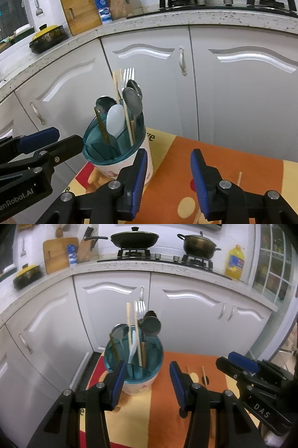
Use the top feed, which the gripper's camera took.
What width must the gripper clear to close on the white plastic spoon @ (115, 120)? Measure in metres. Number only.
0.035
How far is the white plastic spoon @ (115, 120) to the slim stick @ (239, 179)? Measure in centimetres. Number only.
25.6
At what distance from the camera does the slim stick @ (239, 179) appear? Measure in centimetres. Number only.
27.0
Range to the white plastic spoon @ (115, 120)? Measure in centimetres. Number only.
27.2
